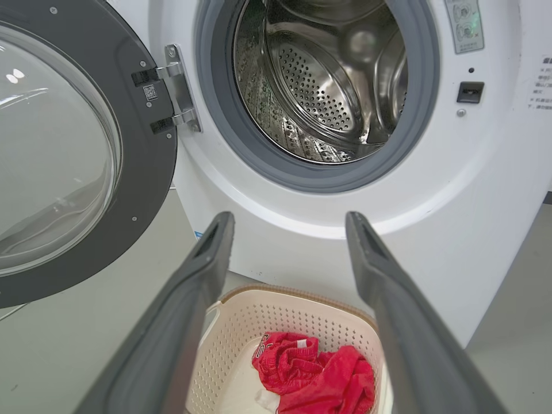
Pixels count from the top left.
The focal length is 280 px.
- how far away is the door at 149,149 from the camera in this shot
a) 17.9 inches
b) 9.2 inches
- a
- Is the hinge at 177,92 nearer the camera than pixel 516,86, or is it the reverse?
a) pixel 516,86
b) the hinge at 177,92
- a
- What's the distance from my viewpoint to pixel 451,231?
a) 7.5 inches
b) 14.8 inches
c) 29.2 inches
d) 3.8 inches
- b
